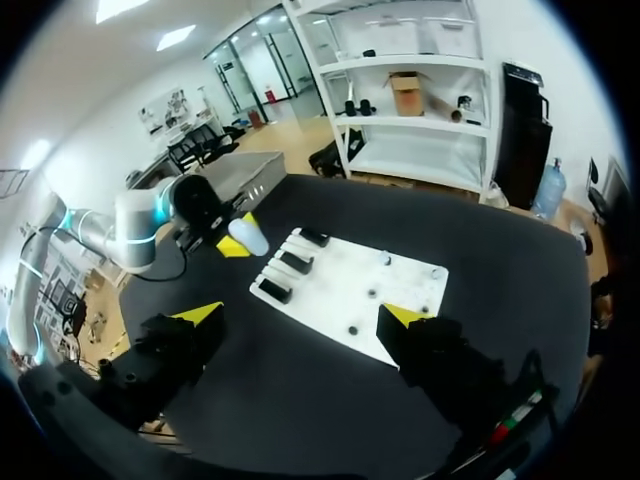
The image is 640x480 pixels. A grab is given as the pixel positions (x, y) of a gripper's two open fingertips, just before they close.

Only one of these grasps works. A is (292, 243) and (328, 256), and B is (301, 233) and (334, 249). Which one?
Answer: B

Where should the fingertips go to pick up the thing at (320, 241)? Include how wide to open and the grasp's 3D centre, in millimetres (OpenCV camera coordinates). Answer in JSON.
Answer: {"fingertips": [[308, 255], [318, 228]], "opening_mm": 63, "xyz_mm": [11, 15, 388]}

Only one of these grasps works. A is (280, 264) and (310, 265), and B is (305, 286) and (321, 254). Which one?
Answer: B

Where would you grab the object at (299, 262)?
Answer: [[293, 276], [305, 256]]

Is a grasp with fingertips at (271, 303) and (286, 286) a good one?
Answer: Yes

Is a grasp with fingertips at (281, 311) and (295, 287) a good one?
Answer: Yes

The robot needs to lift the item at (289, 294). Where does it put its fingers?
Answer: [[271, 305], [285, 284]]

